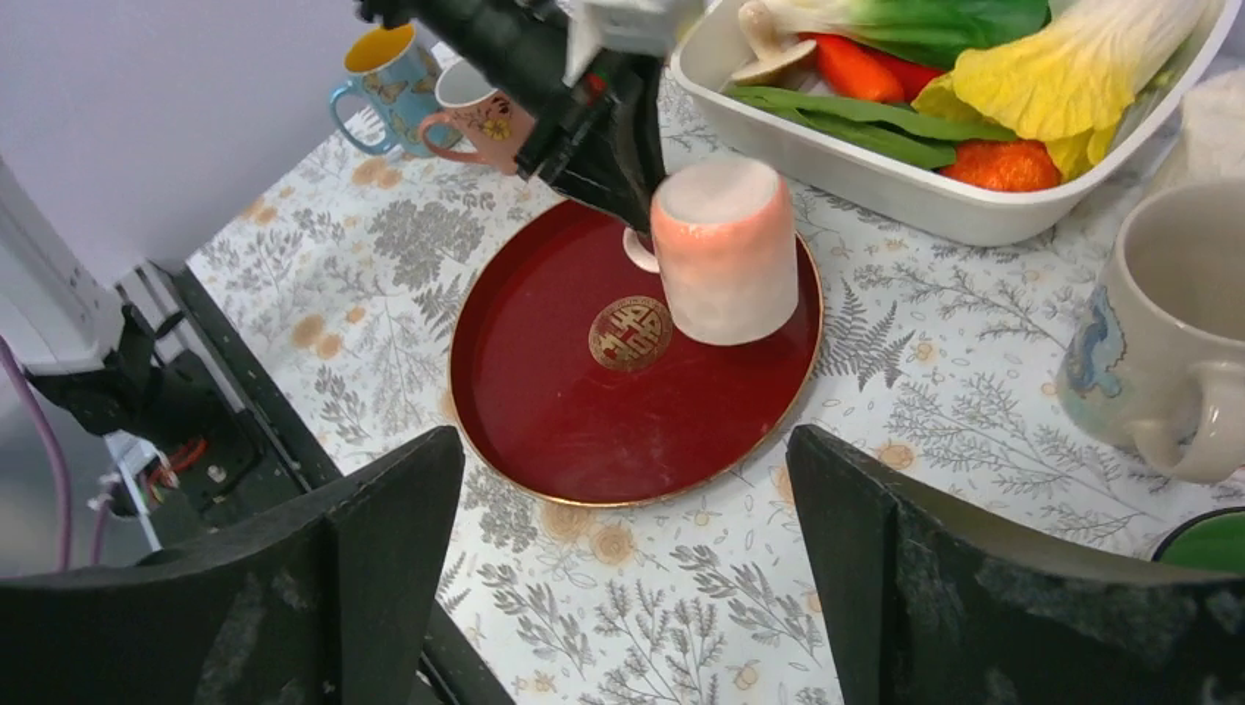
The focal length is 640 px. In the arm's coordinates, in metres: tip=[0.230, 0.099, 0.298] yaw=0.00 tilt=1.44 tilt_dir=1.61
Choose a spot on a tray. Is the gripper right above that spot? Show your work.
Tray: at (611, 410)
Where the gripper would land: (759, 630)
Offset right in the picture ≈ -0.095 m
Offset up in the picture ≈ 0.160 m
Picture right, in the arm's axes = (cos(yaw), sin(yaw)) = (cos(0.00), sin(0.00)) = (1.000, 0.000)
Picture up, in the arm's axes = (-sin(yaw), cos(yaw)) = (0.000, 1.000)
Move = offset right · picture right + offset up · picture up = -0.095 · (1.000, 0.000) + 0.160 · (0.000, 1.000) = (-0.095, 0.160) m
Target = tip + move = (0.230, 0.099) + (-0.095, 0.160) = (0.135, 0.259) m
Distance to move = √((-0.095)² + 0.160²) = 0.186 m
Lined up (within 0.02 m)? 0.186 ≥ 0.02, so no
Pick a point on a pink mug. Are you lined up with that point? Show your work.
Pink mug: at (724, 213)
Where the gripper would land: (759, 630)
Offset right in the picture ≈ 0.017 m, ignoring height (the point only appears left of the landing spot because of the viewpoint)
Offset up in the picture ≈ 0.202 m
Picture right, in the arm's axes = (cos(yaw), sin(yaw)) = (cos(0.00), sin(0.00)) = (1.000, 0.000)
Picture up, in the arm's axes = (-sin(yaw), cos(yaw)) = (0.000, 1.000)
Move = offset right · picture right + offset up · picture up = 0.017 · (1.000, 0.000) + 0.202 · (0.000, 1.000) = (0.017, 0.202) m
Target = tip + move = (0.230, 0.099) + (0.017, 0.202) = (0.247, 0.301) m
Distance to move = √(0.017² + 0.202²) = 0.203 m
Lined up (within 0.02 m)? 0.203 ≥ 0.02, so no
